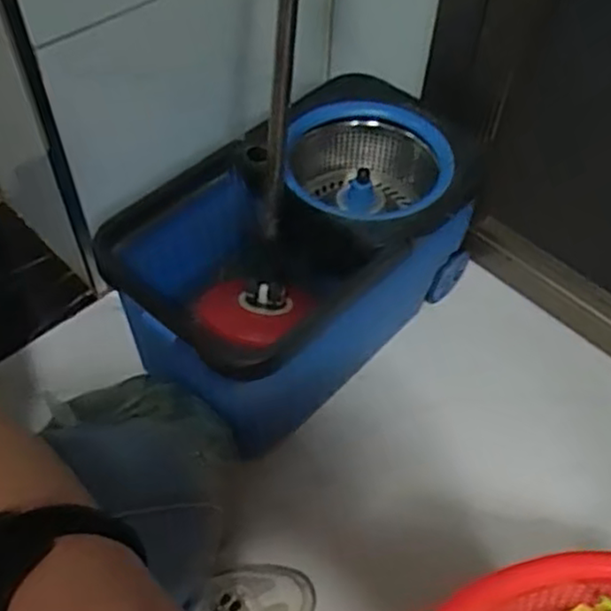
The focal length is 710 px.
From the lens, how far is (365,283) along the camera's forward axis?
745 millimetres

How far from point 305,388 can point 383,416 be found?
0.553ft

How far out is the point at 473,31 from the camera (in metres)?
0.81

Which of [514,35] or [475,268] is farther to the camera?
[475,268]

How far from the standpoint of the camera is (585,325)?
998mm

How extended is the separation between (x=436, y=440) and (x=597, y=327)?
29.2 cm

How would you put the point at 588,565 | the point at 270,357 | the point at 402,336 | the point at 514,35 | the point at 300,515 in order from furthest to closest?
the point at 402,336
the point at 300,515
the point at 514,35
the point at 270,357
the point at 588,565

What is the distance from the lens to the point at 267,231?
840mm

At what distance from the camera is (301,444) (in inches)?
35.62

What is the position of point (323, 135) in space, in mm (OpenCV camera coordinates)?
(23, -211, 889)

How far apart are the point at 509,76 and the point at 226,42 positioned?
1.114ft

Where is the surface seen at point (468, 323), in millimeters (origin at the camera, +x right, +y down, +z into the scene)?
(233, 26, 1006)

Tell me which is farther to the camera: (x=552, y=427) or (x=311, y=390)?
(x=552, y=427)

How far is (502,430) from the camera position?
92.6 cm

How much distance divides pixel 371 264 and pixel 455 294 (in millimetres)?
304

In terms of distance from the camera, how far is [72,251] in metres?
1.06

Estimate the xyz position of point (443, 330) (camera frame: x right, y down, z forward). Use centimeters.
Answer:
(19.5, 3.6, 99.9)

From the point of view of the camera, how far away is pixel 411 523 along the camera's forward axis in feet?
2.86

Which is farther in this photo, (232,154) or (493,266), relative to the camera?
(493,266)

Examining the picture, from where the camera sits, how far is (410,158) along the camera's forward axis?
93.4 centimetres

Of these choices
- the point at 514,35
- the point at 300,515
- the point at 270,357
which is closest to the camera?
the point at 270,357

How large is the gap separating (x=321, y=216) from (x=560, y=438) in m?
0.43

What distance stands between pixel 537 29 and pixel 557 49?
0.03m
